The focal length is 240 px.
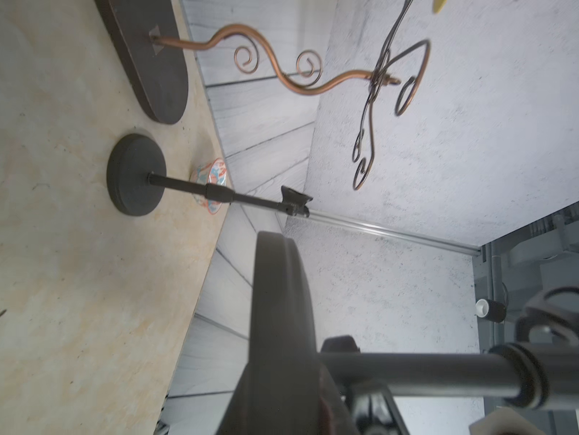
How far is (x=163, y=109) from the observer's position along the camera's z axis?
0.377 m

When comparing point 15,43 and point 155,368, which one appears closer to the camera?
point 15,43

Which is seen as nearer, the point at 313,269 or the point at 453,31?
the point at 453,31

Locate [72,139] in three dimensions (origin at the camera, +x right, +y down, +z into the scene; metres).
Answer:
(-0.237, -0.078, 0.258)

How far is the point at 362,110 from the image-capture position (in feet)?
1.834

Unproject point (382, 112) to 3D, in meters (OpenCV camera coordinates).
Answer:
(0.204, -0.214, 0.558)

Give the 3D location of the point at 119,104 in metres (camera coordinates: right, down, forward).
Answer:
(-0.222, -0.137, 0.315)

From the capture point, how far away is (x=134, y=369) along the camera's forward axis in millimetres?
448

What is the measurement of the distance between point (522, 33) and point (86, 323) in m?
0.763

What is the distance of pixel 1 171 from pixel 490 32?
64.5 cm

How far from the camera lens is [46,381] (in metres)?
0.270

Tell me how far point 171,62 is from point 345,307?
2.576ft

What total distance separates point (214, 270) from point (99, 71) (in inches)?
25.85

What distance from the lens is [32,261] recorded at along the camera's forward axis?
0.235 meters

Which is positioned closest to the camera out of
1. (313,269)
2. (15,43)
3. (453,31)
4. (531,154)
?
(15,43)

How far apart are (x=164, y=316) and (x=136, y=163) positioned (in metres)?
0.342

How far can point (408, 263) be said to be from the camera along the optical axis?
0.923m

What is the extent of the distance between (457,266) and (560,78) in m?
0.654

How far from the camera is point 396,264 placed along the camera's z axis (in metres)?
0.917

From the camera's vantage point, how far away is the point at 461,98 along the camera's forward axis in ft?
1.658

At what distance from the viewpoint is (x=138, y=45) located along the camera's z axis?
306 millimetres

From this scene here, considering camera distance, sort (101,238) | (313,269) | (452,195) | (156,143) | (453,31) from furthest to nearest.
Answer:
1. (313,269)
2. (452,195)
3. (453,31)
4. (156,143)
5. (101,238)

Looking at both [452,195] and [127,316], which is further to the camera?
[452,195]
